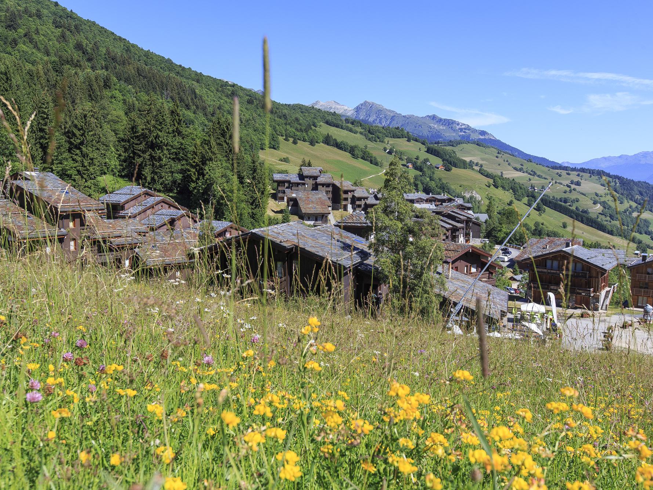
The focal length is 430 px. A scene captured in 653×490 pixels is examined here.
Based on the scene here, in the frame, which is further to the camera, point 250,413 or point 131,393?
point 250,413

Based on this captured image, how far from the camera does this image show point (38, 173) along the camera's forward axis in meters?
2.81

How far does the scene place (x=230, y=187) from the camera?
29.1m

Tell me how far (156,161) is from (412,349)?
5911 centimetres

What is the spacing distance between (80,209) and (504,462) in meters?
3.52

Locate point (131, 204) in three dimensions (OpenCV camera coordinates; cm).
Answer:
(-1888, -394, 4169)

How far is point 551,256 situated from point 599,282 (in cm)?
530

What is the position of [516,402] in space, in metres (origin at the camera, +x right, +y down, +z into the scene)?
(1.37, 1.13, 3.16)

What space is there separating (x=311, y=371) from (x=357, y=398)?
0.41 m

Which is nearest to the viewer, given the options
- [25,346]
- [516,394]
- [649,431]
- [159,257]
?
[25,346]

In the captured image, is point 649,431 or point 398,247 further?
point 398,247

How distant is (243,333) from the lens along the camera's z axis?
3206 mm

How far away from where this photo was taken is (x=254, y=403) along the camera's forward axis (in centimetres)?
191

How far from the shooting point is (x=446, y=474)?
63.4 inches

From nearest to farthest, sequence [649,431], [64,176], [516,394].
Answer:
[649,431] → [516,394] → [64,176]

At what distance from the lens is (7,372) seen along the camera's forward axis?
2.02 meters

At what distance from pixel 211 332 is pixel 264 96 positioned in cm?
200

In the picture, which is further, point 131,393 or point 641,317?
point 641,317

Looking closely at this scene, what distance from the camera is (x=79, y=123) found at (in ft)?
155

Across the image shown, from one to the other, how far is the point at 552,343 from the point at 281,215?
208ft

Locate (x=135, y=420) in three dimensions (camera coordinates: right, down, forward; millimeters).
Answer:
(-734, 675, 1659)

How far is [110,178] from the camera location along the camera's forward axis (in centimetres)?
4873

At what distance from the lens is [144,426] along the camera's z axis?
1.63 meters
